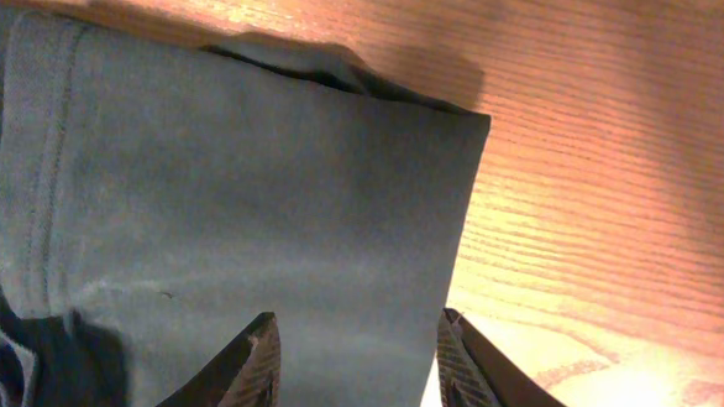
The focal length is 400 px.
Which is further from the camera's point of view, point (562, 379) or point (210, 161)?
point (562, 379)

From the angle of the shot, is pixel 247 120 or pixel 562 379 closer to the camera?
pixel 247 120

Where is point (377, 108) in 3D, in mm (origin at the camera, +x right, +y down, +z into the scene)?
(7, -43, 180)

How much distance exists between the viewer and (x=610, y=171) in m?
0.200

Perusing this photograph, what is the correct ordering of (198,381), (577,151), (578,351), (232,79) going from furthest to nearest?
1. (578,351)
2. (577,151)
3. (232,79)
4. (198,381)

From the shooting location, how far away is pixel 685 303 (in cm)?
22.1

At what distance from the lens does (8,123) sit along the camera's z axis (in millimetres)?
169

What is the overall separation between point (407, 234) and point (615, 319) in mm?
130

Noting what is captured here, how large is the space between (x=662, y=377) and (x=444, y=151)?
7.41 inches

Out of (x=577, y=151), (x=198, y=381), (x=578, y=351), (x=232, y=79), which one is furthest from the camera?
(x=578, y=351)

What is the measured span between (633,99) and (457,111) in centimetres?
8.6

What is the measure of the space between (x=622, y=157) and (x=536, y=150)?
1.75 inches

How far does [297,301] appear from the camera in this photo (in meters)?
0.199

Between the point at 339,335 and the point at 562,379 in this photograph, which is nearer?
the point at 339,335

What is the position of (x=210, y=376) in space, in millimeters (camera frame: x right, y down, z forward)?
(-24, 28, 64)

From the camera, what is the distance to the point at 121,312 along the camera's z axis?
0.643ft

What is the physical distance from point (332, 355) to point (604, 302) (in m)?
0.148

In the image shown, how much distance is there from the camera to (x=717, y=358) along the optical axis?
231 millimetres

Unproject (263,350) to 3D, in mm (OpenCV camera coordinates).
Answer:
(-20, 29, 80)

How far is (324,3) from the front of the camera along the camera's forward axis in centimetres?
17.2

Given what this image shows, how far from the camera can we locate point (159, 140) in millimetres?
177

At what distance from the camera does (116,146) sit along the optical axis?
6.90 inches

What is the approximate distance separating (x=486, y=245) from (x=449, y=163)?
1.93 inches
